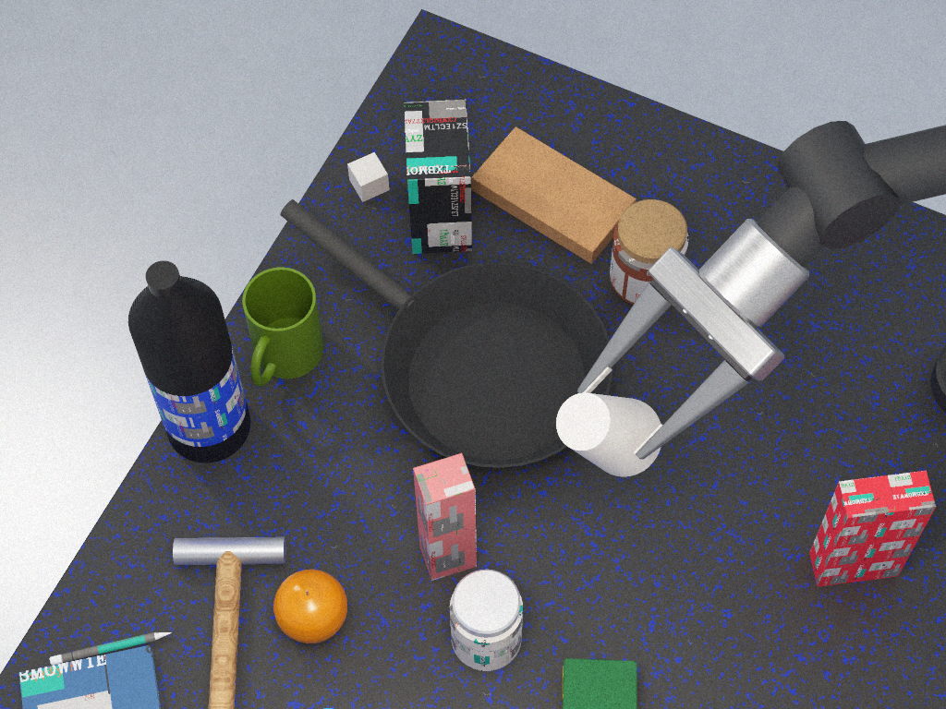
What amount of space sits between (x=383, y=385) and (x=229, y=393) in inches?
6.69

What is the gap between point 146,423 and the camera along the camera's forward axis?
8.812ft

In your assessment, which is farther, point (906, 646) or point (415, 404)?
point (415, 404)

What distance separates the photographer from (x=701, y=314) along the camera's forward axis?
159.9 cm

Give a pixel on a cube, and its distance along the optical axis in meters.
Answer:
(368, 176), 2.041 meters

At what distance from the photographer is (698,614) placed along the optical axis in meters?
1.839

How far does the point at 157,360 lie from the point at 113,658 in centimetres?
30.9

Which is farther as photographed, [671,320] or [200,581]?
[671,320]

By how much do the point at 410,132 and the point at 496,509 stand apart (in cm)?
40.0

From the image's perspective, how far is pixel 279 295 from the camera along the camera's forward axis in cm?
195.0

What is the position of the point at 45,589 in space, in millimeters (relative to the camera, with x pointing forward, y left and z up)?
(2568, 591, -325)

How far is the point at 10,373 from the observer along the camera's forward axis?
2725mm

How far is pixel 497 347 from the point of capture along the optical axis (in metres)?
1.975

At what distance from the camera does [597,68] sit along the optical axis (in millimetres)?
2972

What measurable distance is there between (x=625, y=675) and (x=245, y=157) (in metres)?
1.379

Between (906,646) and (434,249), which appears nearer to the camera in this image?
(906,646)

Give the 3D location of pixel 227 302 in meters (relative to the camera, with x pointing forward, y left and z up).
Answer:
(2.778, 0.367, 0.078)

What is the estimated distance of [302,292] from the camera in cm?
193.2
